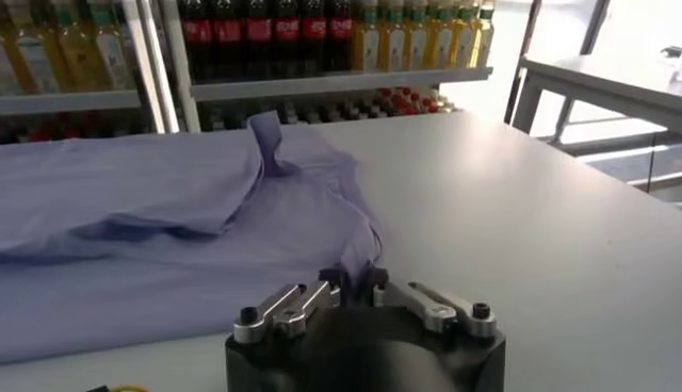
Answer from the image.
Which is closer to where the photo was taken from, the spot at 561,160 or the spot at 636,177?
The spot at 561,160.
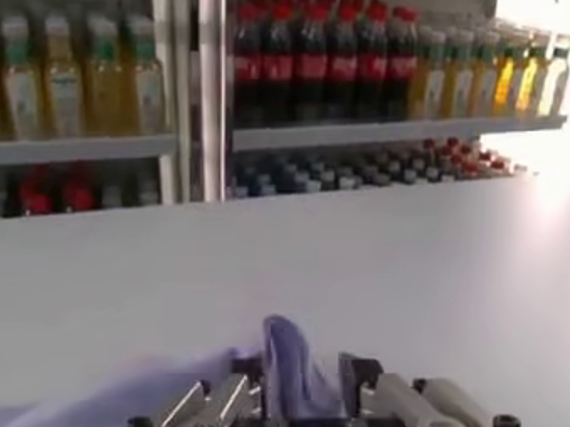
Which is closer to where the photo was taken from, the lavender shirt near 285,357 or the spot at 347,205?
The lavender shirt near 285,357.
